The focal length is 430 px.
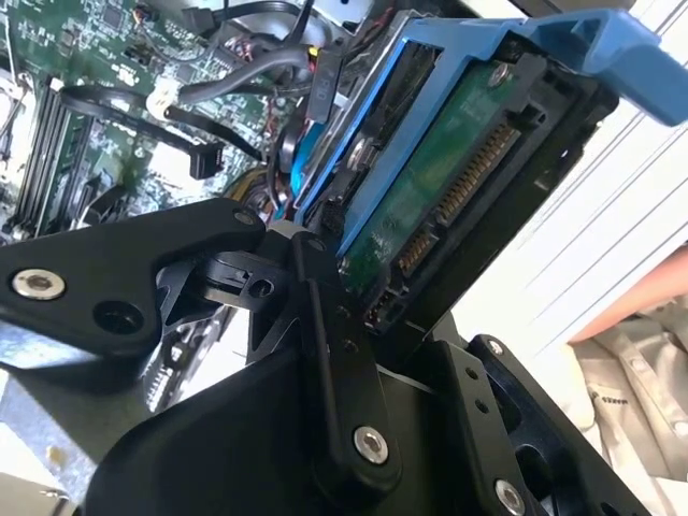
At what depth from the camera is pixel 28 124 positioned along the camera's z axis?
0.34 m

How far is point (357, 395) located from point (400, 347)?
0.127 ft

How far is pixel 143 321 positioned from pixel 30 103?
0.36 metres

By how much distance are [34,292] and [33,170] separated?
0.37 metres

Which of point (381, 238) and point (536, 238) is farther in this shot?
point (536, 238)

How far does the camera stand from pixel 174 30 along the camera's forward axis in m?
0.31

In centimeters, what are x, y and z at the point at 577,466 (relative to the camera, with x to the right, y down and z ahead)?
(4.7, 4.2, 8.5)

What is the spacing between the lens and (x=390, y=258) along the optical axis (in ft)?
0.35

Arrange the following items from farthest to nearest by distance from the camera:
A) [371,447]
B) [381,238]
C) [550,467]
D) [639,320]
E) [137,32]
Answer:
[639,320] → [137,32] → [381,238] → [550,467] → [371,447]

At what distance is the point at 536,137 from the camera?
0.08 metres

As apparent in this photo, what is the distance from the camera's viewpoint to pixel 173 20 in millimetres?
306

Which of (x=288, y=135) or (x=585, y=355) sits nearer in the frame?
(x=288, y=135)

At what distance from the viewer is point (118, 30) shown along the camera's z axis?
1.008 feet

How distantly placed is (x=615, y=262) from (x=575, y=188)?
103 mm

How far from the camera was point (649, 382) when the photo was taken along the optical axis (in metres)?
0.58

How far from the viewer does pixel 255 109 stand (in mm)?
334

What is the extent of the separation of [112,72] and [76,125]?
4.9 centimetres

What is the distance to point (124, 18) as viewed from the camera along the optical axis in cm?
30.4

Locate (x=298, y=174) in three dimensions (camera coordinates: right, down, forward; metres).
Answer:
(-0.028, -0.051, 0.266)

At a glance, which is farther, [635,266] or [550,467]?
[635,266]

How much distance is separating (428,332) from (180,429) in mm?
65

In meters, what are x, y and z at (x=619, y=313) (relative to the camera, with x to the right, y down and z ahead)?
(0.362, 0.074, 0.551)

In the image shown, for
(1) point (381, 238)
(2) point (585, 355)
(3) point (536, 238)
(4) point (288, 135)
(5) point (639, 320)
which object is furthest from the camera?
(5) point (639, 320)
